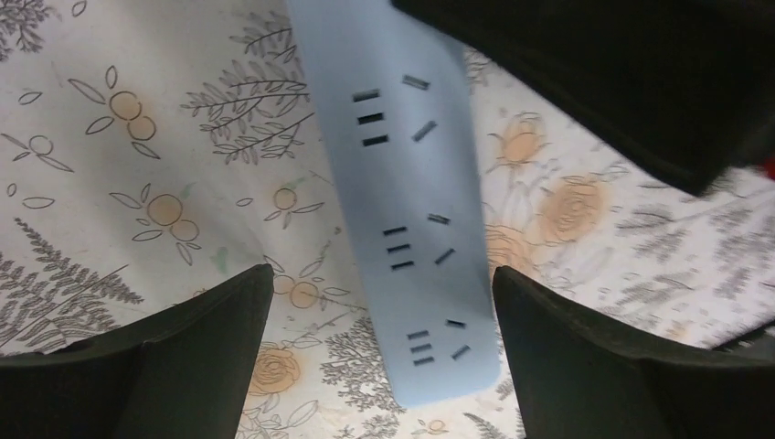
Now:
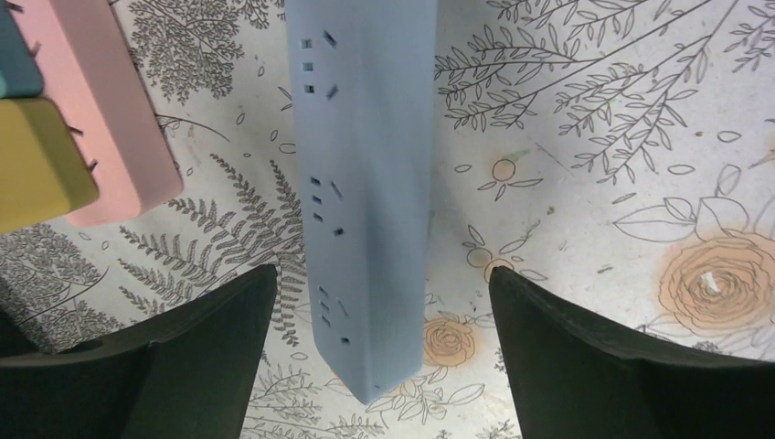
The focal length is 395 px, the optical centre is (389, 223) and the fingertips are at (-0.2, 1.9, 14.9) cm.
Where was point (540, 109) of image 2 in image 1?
[306, 138]
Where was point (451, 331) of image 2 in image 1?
[272, 359]
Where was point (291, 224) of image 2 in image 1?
[64, 285]
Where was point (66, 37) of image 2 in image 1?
out of view
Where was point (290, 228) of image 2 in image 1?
[63, 290]
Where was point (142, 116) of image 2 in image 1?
out of view
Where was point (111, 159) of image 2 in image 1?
out of view
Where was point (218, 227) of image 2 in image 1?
out of view
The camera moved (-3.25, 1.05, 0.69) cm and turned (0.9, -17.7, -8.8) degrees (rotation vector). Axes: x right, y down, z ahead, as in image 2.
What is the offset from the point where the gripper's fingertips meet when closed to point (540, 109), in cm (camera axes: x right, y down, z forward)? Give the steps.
Same point in image 1: (306, 138)
Lens distortion: small
Corrected for the turn = (306, 138) rotated by (-0.9, 17.7, 8.8) degrees = (442, 143)
Shift in x = 442 - 540 = -98 px
Pixels from centre = 442 - 389 = 53 px
Depth = (focal length * move right - pixels from centre * move ahead) / shift = (395 * (-3.25) - 53 * 0.69) / (-98) = (-1283.75 - 36.57) / (-98) = -1320.32 / (-98) = 13.5 cm
Right of the camera = (x - centre x) * depth / focal length = (540 - 389) * 13.5 / 395 = 5.2 cm
Down from the camera = (y - centre y) * depth / focal length = (109 - 223) * 13.5 / 395 = -3.9 cm
Offset = (right, down, depth) - fingertips = (5.2, -3.9, 13.5) - (-0.2, 1.9, 14.9) = (5.4, -5.8, -1.4) cm
Would closing now pinch that exact spot? no
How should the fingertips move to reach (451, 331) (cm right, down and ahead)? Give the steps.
Same point in image 1: (272, 359)
Lens distortion: small
Corrected for the turn = (272, 359) rotated by (-0.9, 17.7, 8.8) degrees = (378, 350)
Shift in x = 378 - 451 = -73 px
Pixels from centre = 378 - 389 = -11 px
Depth = (focal length * move right - pixels from centre * move ahead) / shift = (395 * (-3.25) - (-11) * 0.69) / (-73) = (-1283.75 - (-7.59)) / (-73) = -1276.16 / (-73) = 17.5 cm
Right of the camera = (x - centre x) * depth / focal length = (451 - 389) * 17.5 / 395 = 2.7 cm
Down from the camera = (y - centre y) * depth / focal length = (331 - 223) * 17.5 / 395 = 4.8 cm
Offset = (right, down, depth) - fingertips = (2.7, 4.8, 17.5) - (-0.2, 1.9, 14.9) = (2.9, 2.9, 2.6) cm
Would closing now pinch that exact spot? no
